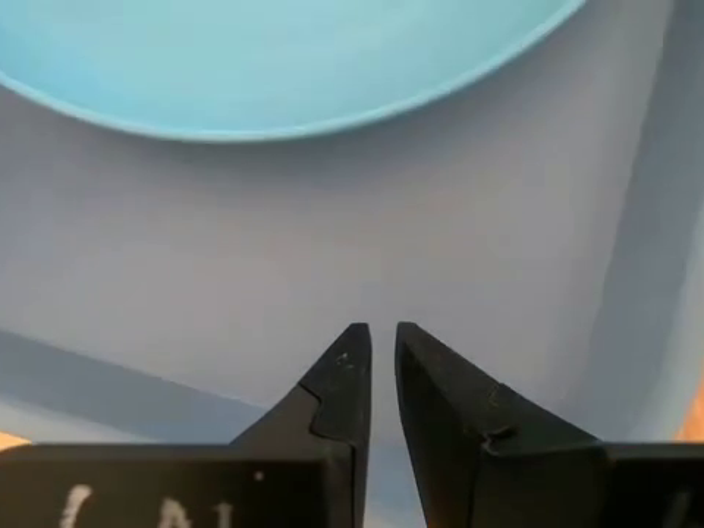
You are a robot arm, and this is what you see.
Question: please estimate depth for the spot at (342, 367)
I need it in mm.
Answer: About 81 millimetres

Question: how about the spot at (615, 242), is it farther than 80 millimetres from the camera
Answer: Yes

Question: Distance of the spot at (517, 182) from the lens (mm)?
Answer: About 150 millimetres

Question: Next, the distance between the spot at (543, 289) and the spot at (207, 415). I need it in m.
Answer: About 0.108 metres

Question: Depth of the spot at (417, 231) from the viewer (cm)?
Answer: About 14.8 centimetres

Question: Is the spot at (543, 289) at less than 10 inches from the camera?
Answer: Yes

